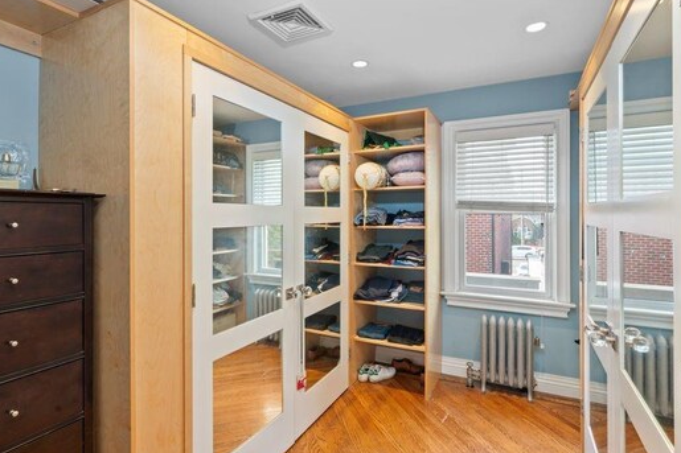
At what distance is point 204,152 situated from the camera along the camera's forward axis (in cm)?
157

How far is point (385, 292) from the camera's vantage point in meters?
2.96

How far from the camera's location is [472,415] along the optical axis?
2576 millimetres

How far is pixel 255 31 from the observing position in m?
2.04

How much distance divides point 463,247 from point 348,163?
50.4 inches

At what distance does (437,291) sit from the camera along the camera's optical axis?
3019 mm

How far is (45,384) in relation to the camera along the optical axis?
3.89 feet

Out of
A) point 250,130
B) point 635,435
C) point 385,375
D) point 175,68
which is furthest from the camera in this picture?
point 385,375

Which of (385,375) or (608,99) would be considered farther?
(385,375)

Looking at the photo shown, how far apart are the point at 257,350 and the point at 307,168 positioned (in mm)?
1212

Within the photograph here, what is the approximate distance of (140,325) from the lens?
1299 mm

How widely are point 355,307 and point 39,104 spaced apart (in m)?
2.42

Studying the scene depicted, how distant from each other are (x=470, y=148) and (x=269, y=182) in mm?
1938

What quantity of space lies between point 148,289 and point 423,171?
2.18m

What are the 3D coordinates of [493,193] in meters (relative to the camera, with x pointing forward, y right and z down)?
(2.99, 1.32, -0.29)

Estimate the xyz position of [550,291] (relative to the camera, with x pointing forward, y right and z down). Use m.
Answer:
(2.84, 1.71, 0.52)

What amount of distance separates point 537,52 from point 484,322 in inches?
82.3

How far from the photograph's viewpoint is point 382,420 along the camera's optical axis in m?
2.51

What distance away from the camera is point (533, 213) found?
114 inches

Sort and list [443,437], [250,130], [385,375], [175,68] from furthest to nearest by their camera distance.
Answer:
1. [385,375]
2. [443,437]
3. [250,130]
4. [175,68]

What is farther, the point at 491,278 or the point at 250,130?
the point at 491,278

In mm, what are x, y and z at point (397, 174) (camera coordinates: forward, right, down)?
(2901, 477, -437)
